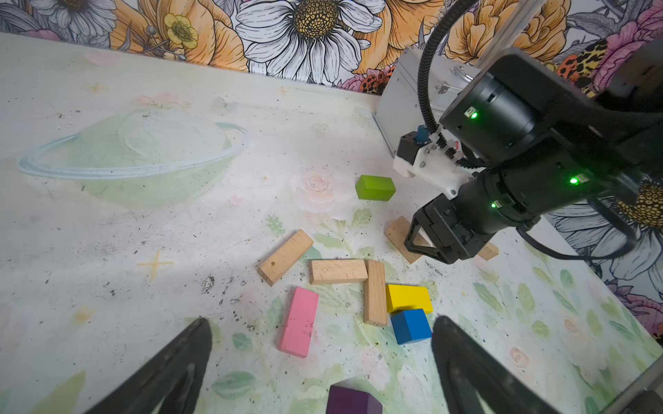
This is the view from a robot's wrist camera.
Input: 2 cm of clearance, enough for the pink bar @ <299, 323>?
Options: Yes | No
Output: No
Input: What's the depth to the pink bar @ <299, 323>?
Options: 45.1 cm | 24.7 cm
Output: 24.7 cm
